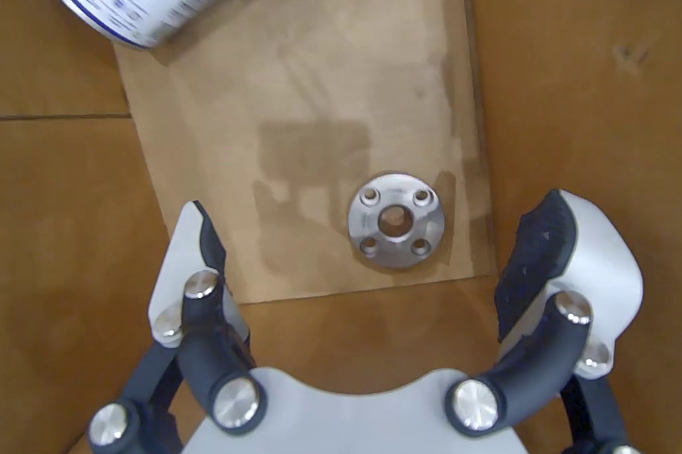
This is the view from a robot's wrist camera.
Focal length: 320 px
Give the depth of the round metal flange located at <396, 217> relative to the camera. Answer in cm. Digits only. 19.7
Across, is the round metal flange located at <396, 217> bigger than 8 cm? No
